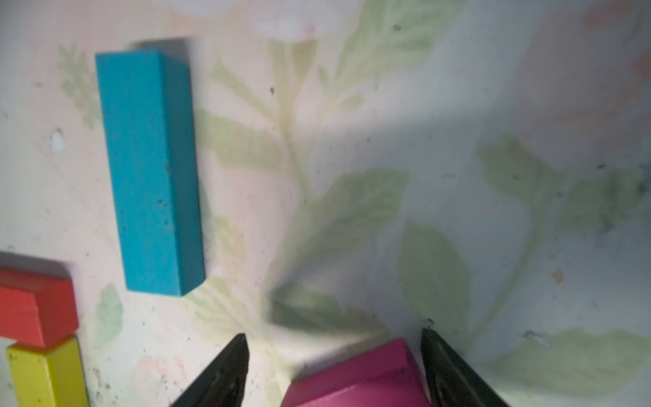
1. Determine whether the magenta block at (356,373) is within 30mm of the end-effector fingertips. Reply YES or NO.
YES.
